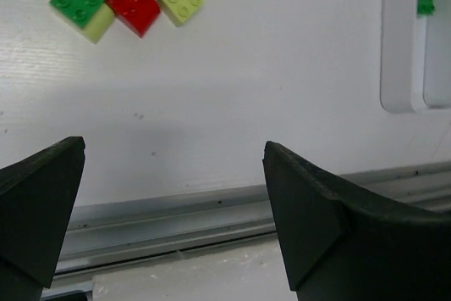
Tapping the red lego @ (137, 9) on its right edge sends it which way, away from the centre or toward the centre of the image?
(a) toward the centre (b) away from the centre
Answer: (b) away from the centre
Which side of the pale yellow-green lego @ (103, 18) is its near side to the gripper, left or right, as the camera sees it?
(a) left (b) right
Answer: (b) right
